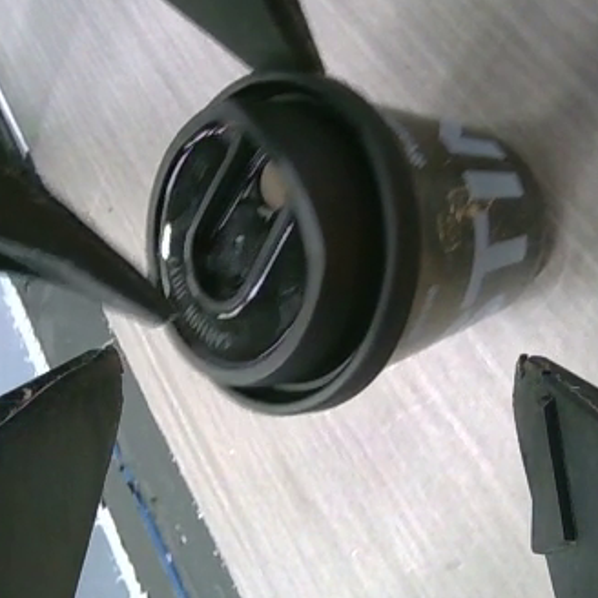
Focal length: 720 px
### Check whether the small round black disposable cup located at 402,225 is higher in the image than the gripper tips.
Yes.

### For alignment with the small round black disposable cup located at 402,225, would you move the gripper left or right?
Going by the photo, right.

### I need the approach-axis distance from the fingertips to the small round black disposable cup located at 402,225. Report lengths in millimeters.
Around 30 mm forward.

